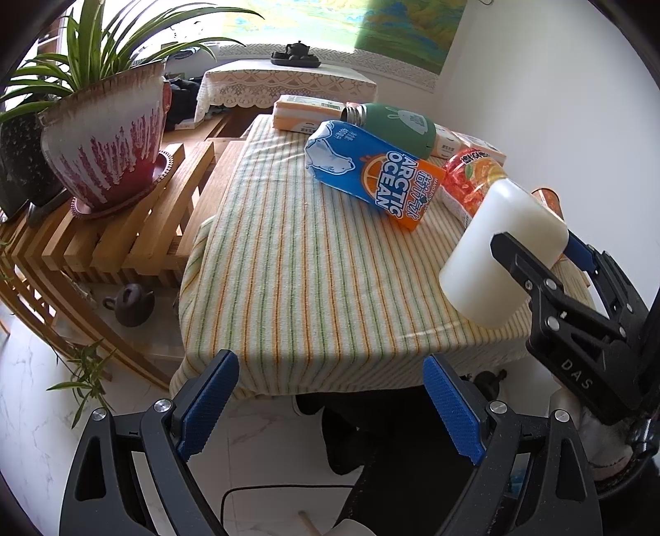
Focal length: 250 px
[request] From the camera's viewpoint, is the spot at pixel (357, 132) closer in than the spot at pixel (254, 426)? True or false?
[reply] true
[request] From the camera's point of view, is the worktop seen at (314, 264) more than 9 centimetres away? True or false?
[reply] true
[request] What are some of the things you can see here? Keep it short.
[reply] Potted plants, boxes, a white container, a striped tablecloth, teapots and gripper arms.
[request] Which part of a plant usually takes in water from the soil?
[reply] The roots
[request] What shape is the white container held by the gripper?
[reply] It is roughly a cylinder with rounded edges.
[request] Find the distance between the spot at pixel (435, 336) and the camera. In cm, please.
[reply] 16.7 centimetres
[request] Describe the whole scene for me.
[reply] A table with a striped cloth holds several packages, and a black gripper on the right is holding a white container. On the left, potted plants sit on a slatted wooden stand. Behind them, a small table with a lace-edged cloth stands near a bright window, and another gripper's jaws with blue pads are open in the foreground.
